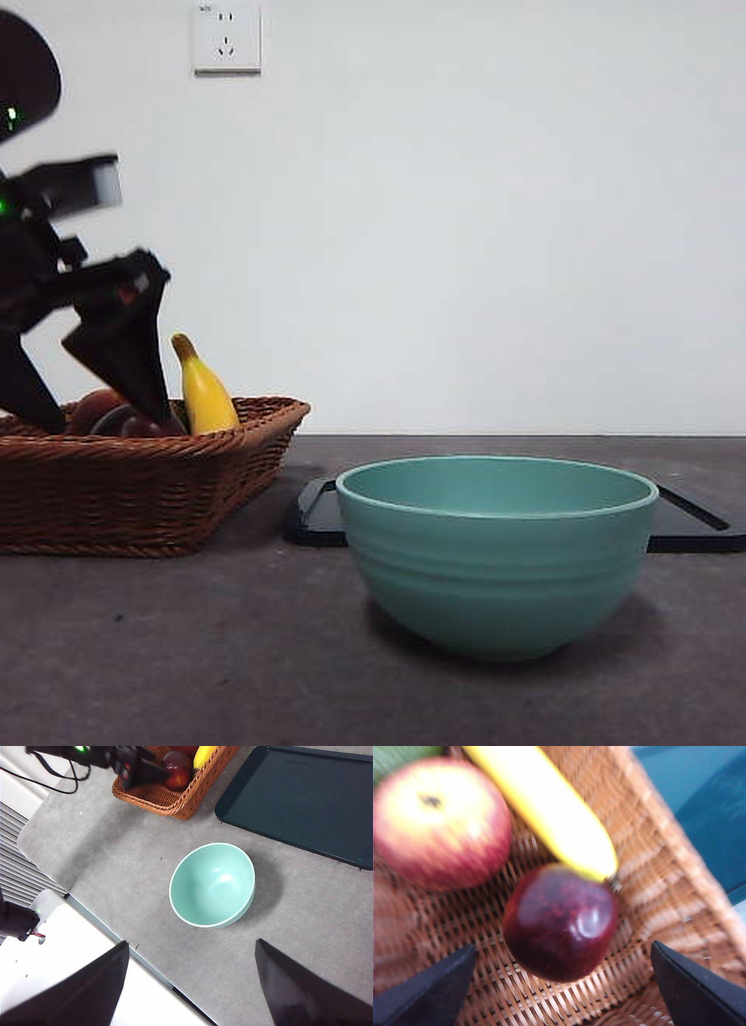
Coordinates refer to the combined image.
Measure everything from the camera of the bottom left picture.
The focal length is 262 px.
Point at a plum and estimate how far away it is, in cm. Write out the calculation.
Position in the image: (177, 772)
Edges: (167, 770), (191, 770)
Size in the image = 191 - 167 = 24 px
True size ≈ 4.3 cm
Depth = focal length · true size / size in the image = 262 · 4.3 / 24 = 46.9 cm
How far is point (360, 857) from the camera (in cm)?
32.4
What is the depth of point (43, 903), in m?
0.561
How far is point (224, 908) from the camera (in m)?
0.373
